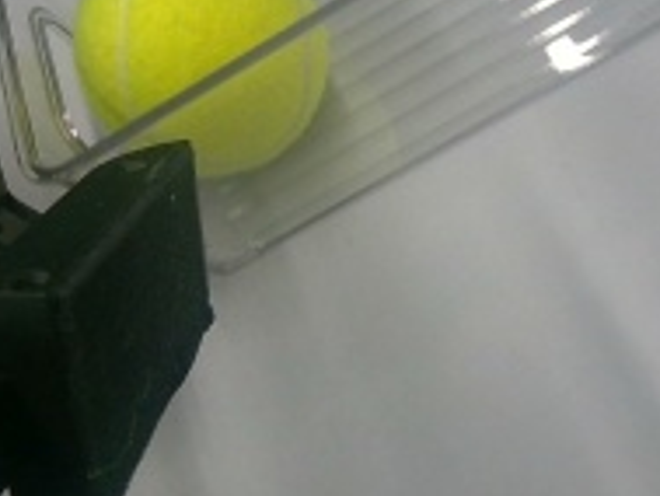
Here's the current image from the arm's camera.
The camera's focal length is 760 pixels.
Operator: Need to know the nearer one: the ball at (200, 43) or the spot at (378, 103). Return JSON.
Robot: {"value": "ball at (200, 43)"}
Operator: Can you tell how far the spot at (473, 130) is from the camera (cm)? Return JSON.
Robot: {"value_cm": 21.8}
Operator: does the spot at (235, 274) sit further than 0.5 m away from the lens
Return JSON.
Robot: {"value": false}
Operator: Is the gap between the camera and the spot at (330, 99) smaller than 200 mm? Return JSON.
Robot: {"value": false}
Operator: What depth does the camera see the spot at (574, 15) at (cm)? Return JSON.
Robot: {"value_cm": 21.7}
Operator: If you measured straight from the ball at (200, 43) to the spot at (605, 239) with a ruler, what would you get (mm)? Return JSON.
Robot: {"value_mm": 114}
